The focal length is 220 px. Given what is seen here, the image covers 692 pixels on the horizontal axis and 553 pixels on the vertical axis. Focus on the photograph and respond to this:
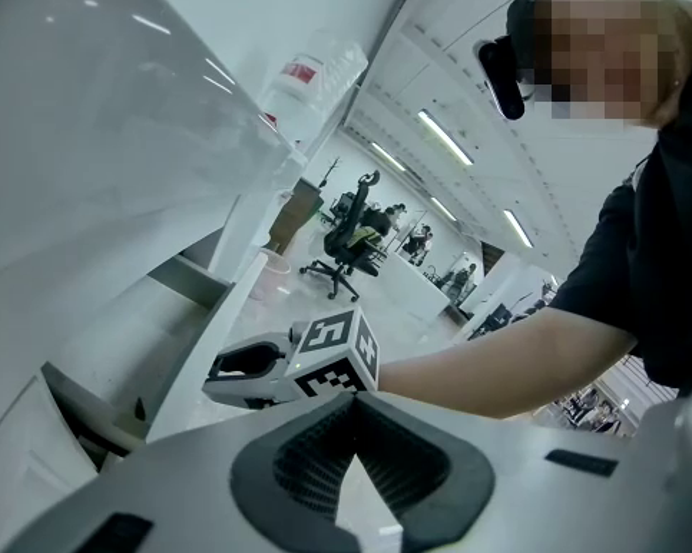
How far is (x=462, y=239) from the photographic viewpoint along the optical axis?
5452 millimetres

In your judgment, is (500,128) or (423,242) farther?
(423,242)

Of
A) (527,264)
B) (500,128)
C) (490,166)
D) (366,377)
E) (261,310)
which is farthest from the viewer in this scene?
(527,264)

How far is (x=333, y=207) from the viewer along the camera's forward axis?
18.932ft

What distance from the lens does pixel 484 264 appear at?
5.35 m

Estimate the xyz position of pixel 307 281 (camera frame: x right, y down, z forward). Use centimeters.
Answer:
(-37.7, 4.8, 210.3)

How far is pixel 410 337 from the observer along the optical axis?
2.54 meters

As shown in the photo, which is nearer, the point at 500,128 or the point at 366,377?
the point at 366,377

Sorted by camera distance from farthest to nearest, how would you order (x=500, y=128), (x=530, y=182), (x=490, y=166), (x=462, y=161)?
(x=462, y=161)
(x=490, y=166)
(x=530, y=182)
(x=500, y=128)

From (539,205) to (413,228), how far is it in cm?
275.7

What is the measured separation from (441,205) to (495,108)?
343.2 cm

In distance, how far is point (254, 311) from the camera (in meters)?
1.25

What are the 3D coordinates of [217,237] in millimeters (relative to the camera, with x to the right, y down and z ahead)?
(-202, -63, 315)

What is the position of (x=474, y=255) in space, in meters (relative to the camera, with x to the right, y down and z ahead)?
(3.596, -0.612, 5.550)

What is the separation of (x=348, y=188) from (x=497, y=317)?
5.14 metres

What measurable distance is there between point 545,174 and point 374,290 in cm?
311.6

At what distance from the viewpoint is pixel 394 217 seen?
437.3 centimetres

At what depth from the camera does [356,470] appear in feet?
2.68

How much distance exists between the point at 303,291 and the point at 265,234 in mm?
937

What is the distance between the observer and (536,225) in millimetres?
3643

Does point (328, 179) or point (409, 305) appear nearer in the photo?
point (409, 305)

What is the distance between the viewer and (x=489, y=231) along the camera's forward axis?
542.7 centimetres

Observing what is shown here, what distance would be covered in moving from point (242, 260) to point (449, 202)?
5.78 metres
